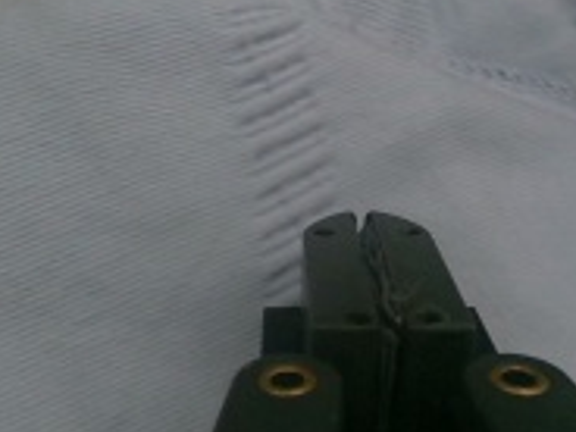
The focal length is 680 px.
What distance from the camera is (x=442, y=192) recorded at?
0.461 ft

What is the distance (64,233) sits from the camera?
0.107m

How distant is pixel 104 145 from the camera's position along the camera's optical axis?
11.6 centimetres

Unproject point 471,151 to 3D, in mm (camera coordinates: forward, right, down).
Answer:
(148, 40, -14)

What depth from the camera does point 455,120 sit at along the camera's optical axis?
15.1cm

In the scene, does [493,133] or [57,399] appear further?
[493,133]

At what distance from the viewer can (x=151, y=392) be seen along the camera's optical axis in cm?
10.1

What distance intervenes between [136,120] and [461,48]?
0.086 metres

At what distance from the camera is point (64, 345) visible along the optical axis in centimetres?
10.0

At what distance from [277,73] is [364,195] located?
0.099 feet

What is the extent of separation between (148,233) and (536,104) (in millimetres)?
103

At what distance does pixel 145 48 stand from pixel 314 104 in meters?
0.034

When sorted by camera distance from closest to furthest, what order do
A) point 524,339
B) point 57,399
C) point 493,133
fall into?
1. point 57,399
2. point 524,339
3. point 493,133

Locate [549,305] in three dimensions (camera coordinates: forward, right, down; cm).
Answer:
(13.3, 5.2, 1.8)

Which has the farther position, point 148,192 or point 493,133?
point 493,133

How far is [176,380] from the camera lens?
10.3cm

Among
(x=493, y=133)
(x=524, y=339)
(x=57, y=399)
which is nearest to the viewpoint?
(x=57, y=399)

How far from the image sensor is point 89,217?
0.358ft

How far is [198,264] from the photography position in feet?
0.371

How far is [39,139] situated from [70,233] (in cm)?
1.8

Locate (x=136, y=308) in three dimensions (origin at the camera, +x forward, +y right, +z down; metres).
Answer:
(0.106, -0.023, 0.014)

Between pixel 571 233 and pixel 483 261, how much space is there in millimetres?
25

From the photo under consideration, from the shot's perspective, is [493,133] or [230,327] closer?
[230,327]
